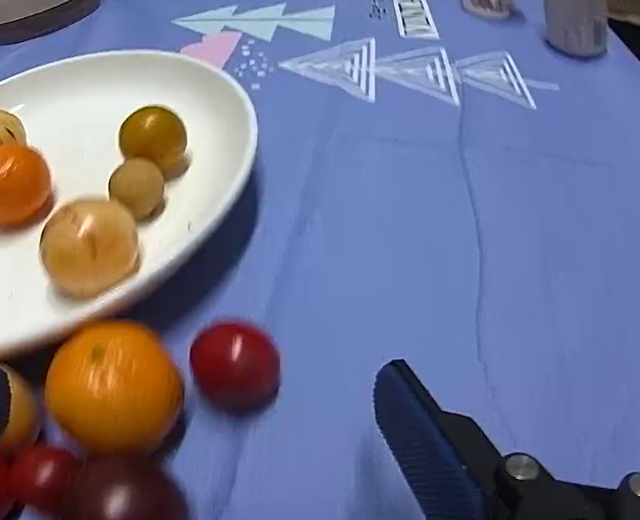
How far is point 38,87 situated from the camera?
0.974ft

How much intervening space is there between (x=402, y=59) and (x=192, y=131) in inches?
7.40

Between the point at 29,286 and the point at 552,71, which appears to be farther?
the point at 552,71

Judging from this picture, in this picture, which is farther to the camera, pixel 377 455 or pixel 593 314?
pixel 593 314

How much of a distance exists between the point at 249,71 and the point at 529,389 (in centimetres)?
29.2

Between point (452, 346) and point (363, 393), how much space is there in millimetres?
43

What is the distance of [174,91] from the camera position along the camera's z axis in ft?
0.955

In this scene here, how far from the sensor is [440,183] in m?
0.258

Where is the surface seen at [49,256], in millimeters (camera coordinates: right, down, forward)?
(-108, -1, 174)

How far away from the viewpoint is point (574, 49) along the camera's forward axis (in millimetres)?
371

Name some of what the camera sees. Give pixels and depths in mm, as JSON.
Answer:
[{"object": "dark plum", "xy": [125, 510], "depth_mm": 114}, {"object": "red tomato", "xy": [233, 354], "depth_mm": 157}]

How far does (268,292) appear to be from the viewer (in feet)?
0.686

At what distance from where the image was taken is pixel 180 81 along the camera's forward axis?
28.8 cm

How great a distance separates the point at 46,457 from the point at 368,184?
200mm

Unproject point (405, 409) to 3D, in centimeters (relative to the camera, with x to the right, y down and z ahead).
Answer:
(2.0, 3.3, 10.4)

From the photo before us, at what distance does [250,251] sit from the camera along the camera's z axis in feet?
0.737

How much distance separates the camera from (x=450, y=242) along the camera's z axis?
0.751 ft

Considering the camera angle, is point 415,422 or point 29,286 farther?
point 29,286
